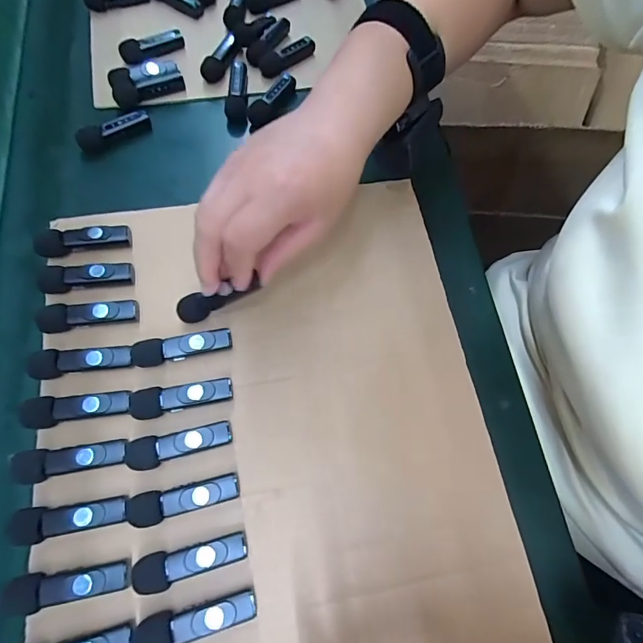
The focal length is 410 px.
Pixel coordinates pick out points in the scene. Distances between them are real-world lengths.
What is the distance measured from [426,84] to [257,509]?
0.307 m

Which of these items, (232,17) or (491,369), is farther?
(232,17)

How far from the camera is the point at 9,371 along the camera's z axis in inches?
11.77

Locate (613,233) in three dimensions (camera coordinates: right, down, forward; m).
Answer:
(0.153, -0.046, 0.215)

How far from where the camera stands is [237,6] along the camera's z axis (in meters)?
0.426

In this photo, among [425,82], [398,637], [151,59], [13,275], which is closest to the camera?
[398,637]

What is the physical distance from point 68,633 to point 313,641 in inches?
5.40

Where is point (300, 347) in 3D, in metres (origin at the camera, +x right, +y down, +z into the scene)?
(-0.015, 0.019, 0.298)

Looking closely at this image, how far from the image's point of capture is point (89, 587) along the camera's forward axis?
225 millimetres

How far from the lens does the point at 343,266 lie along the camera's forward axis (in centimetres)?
31.9

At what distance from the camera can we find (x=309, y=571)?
251mm

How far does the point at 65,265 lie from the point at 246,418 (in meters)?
0.179

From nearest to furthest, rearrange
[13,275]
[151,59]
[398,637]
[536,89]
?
[398,637], [13,275], [151,59], [536,89]

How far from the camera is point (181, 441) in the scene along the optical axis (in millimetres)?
255

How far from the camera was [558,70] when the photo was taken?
63.1 centimetres

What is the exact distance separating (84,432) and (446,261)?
0.298 metres

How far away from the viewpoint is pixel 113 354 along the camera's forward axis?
0.273 metres

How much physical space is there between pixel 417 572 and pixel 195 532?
0.139 m

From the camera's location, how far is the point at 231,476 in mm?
255

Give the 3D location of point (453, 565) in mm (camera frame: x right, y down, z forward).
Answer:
(82, 152, 255)

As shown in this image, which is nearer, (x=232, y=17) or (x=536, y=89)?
(x=232, y=17)

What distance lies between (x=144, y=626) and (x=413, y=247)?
0.306 metres
